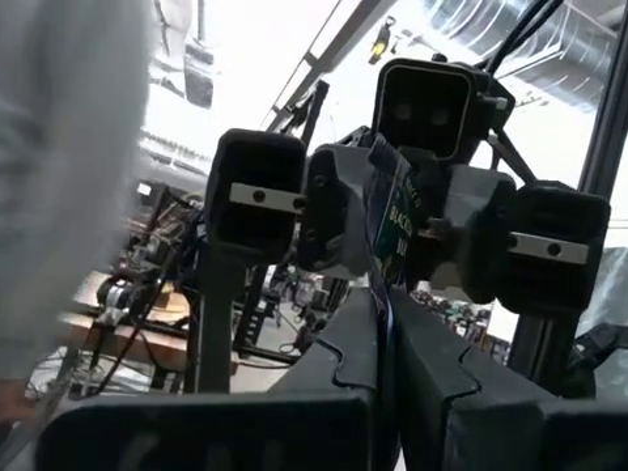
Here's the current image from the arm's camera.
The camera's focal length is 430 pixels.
depth reading for the spot at 529,85 (centimeters) = 242
the spot at 403,102 compared to the spot at 618,213, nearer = spot at 403,102
the spot at 614,387 camera range (centimeters) = 191
more remote of the spot at 567,124 and the spot at 611,267 = spot at 567,124
camera depth of the spot at 615,75 (centimeters) = 49
d(the spot at 529,85, the spot at 403,102) (centimeters) = 266
